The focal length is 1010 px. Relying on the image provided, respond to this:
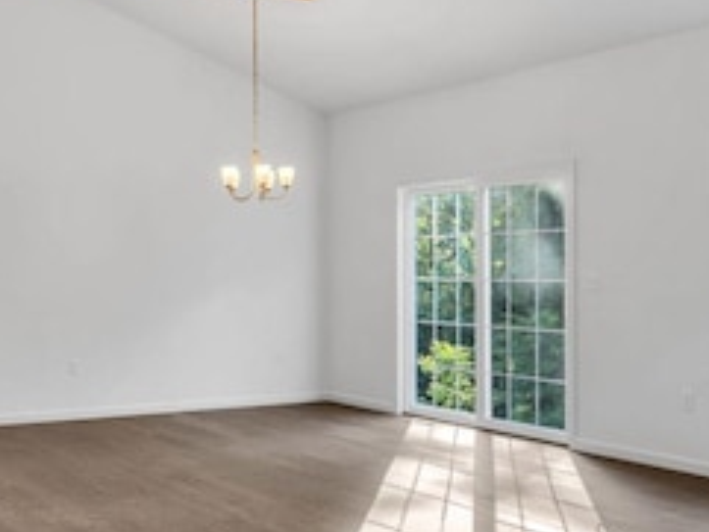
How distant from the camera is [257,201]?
889 centimetres

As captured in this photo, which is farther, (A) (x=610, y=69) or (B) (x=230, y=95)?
(B) (x=230, y=95)

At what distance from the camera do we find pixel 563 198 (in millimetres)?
7304

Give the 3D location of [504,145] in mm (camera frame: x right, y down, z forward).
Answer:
(1020, -870, 7676)

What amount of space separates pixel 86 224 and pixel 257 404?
221 centimetres

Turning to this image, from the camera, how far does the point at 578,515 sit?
17.5 ft

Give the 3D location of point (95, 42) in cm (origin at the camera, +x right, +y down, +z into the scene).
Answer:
(-211, -183, 801)

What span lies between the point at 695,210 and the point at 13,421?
4.90m

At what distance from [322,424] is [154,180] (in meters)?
2.41

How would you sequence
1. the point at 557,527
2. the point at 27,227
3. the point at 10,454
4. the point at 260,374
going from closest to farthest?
the point at 557,527
the point at 10,454
the point at 27,227
the point at 260,374

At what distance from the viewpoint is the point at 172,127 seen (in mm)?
8417

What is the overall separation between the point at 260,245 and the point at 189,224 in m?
0.72

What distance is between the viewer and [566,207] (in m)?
7.24

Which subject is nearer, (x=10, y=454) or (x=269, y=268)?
(x=10, y=454)

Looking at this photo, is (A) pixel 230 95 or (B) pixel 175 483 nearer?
(B) pixel 175 483

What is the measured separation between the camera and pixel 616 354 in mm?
6943

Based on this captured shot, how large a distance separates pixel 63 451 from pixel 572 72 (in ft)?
13.9

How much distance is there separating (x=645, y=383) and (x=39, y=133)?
4.64 meters

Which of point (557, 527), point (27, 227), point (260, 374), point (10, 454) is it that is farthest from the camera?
point (260, 374)

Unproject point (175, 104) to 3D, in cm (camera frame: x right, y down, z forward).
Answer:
(-152, -137, 844)

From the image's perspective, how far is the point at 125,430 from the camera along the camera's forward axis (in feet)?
24.4

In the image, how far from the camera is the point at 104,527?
4689 mm

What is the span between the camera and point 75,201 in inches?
308
